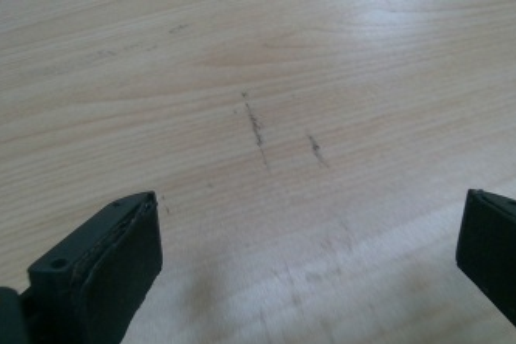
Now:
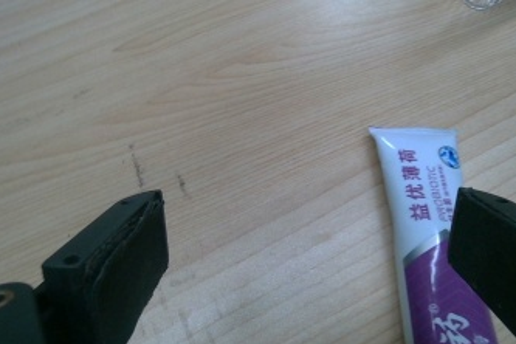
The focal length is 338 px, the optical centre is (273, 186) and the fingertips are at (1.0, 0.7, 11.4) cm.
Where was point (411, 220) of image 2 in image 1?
out of view
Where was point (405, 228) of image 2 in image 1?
out of view
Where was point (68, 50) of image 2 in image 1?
out of view
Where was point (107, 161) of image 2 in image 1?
[214, 110]
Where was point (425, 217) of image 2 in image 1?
out of view
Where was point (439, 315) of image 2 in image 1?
out of view
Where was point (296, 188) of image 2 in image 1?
[474, 167]
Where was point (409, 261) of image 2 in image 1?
out of view
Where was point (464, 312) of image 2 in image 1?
out of view
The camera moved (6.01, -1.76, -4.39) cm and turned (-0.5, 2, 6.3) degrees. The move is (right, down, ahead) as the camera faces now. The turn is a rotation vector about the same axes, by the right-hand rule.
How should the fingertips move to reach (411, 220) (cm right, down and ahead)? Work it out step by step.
Same point in image 1: out of view, so can't triangulate
Estimated depth ≈ 14.7 cm
Right of the camera = (x - centre x) · depth / focal length = (411 - 273) · 14.7 / 338 = 6.0 cm
Down from the camera = (y - centre y) · depth / focal length = (220 - 186) · 14.7 / 338 = 1.5 cm
Offset = (right, down, depth) - fingertips = (6.0, 1.5, 14.7) - (1.0, 0.7, 11.4) = (5.0, 0.8, 3.3) cm
If I closed now, would that point be between the fingertips? no
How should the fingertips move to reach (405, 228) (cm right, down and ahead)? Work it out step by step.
Same point in image 1: out of view, so can't triangulate
Estimated depth ≈ 14.8 cm
Right of the camera = (x - centre x) · depth / focal length = (405 - 273) · 14.8 / 338 = 5.8 cm
Down from the camera = (y - centre y) · depth / focal length = (228 - 186) · 14.8 / 338 = 1.8 cm
Offset = (right, down, depth) - fingertips = (5.8, 1.8, 14.8) - (1.0, 0.7, 11.4) = (4.8, 1.1, 3.4) cm
If I closed now, would that point be between the fingertips? no
